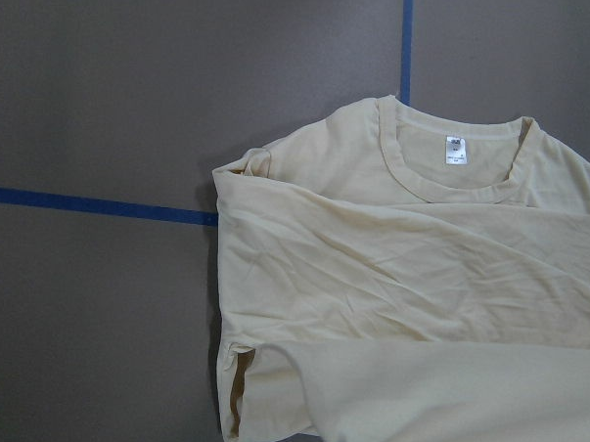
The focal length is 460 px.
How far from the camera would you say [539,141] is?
453mm

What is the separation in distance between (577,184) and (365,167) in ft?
0.81

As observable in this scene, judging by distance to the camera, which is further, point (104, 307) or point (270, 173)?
point (270, 173)

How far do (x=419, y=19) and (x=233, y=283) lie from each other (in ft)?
0.99

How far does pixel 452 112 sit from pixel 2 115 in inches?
14.52

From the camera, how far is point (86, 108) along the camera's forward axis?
0.33 m

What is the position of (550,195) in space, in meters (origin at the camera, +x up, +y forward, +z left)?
(0.026, 0.453, -0.256)

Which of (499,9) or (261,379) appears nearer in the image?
(261,379)

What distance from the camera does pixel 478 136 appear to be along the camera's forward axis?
0.43m

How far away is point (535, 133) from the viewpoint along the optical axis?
0.45 m

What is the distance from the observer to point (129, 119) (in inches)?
13.24

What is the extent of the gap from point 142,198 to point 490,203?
31.1cm

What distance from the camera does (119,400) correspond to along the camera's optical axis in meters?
0.31

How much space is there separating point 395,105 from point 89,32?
0.25m

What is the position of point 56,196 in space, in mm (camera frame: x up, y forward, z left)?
(17, 315, 164)

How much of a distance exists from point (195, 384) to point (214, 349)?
1.09 inches

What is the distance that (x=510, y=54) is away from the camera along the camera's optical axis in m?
0.46

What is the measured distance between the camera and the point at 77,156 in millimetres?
322

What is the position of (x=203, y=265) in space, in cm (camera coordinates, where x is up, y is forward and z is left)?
(-3.3, 34.1, 6.9)

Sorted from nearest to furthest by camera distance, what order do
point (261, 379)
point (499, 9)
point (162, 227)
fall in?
point (261, 379) → point (162, 227) → point (499, 9)

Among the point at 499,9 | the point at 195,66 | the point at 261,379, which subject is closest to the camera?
the point at 261,379

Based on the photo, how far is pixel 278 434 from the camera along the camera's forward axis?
1.074ft

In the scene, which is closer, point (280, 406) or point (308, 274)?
point (280, 406)
